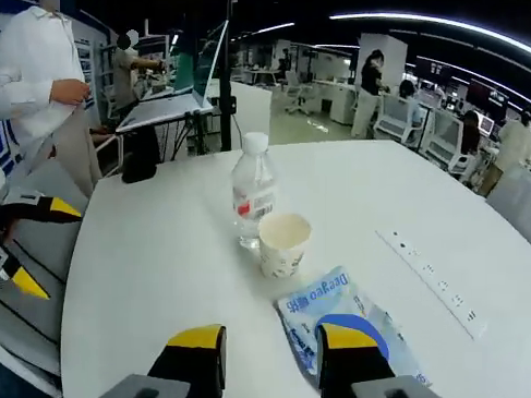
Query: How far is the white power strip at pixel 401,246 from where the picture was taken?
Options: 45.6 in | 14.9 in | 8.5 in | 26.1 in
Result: 14.9 in
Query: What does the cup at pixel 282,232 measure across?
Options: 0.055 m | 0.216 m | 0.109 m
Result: 0.055 m
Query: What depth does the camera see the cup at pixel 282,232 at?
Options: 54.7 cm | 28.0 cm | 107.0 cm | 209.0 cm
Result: 28.0 cm
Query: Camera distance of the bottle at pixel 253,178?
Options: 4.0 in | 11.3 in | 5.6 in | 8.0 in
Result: 11.3 in
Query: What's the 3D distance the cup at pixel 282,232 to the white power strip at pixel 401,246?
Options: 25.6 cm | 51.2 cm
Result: 25.6 cm
